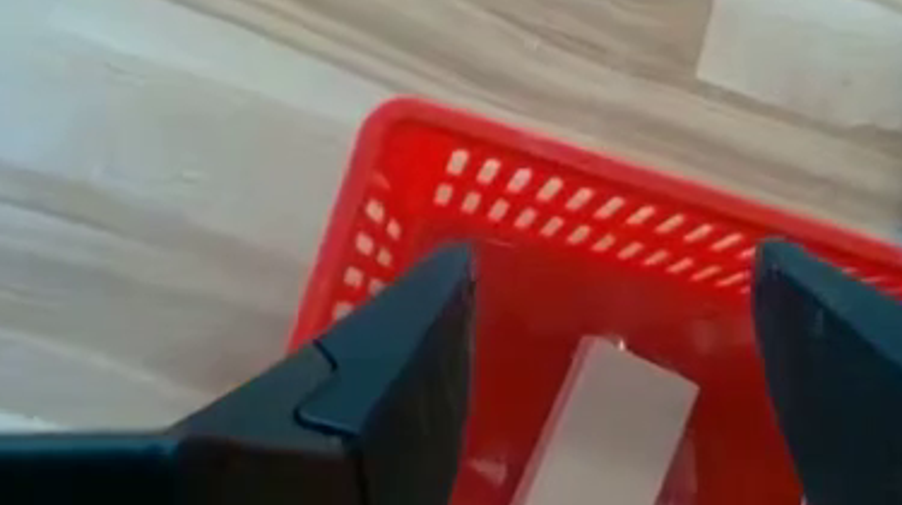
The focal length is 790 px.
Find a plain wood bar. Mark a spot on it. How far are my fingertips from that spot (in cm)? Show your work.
Where the fingertips would meet: pixel (627, 272), depth ≈ 10.9 cm
Plain wood bar: pixel (592, 450), depth ≈ 18.2 cm
Forward = object depth − fingertip depth = 18.2 − 10.9 = 7.3 cm
Right of the fingertips ≈ -0.1 cm
Down from the fingertips ≈ 5.4 cm
Distance = √(forward² + right² + down²) = √(7.3² + (-0.1)² + 5.4²) = 9.1 cm
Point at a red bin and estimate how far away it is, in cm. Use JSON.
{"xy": [484, 195], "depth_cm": 18.2}
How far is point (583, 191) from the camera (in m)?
0.167
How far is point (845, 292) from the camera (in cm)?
8.6
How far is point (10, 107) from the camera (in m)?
0.190
